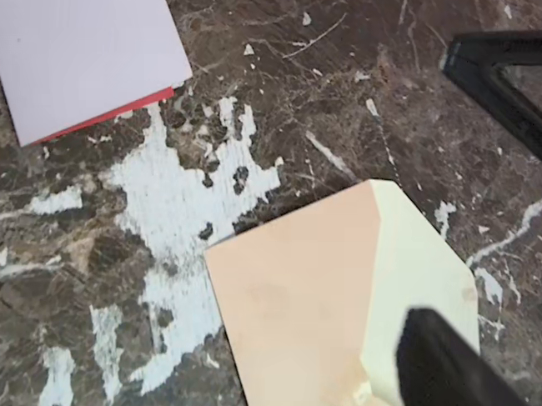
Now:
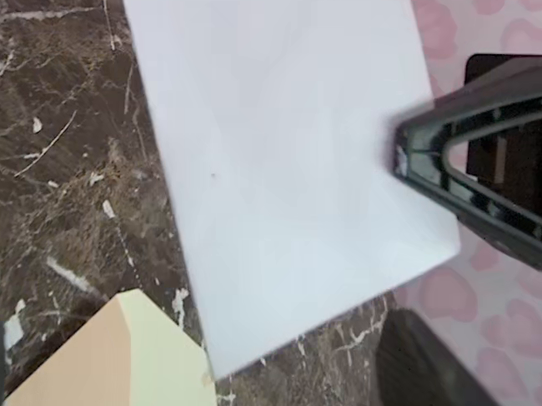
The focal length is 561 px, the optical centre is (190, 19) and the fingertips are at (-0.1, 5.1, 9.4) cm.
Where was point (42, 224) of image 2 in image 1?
[304, 102]
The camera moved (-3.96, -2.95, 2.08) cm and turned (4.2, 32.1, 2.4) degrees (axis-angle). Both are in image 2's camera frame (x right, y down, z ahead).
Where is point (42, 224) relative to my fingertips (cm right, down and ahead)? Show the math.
In image 1: (304, 102)
Lens distortion: small, but non-square pixels can throw off triangulation
Estimated depth ≈ 30.1 cm
Right of the camera ≈ -7.9 cm
Down from the camera ≈ 10.3 cm
From the fingertips = (right, down, depth) − fingertips = (-7.9, 10.3, 30.1) − (-0.1, 5.1, 9.4) = (-7.8, 5.2, 20.7) cm
Would the fingertips close on that exact spot? no
